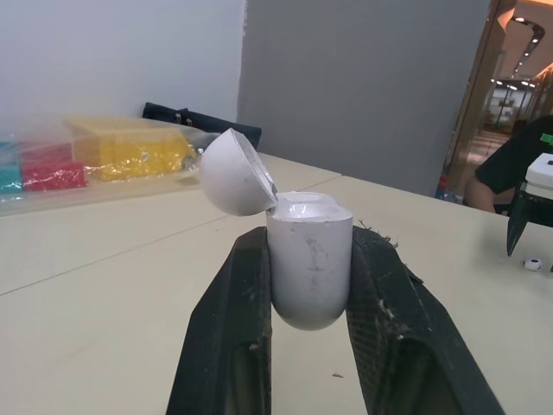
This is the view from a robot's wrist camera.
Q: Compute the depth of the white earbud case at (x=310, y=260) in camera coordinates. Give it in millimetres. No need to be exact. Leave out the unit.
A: 75
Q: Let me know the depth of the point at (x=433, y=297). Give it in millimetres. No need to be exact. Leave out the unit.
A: 66
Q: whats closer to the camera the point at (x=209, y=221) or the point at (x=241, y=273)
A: point at (x=241, y=273)
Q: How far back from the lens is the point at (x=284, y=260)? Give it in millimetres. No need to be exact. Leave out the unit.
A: 77
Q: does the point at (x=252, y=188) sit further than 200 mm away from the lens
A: no
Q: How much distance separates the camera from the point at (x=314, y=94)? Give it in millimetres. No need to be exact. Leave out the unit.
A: 849
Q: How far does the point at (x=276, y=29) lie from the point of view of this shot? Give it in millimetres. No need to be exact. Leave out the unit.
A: 852
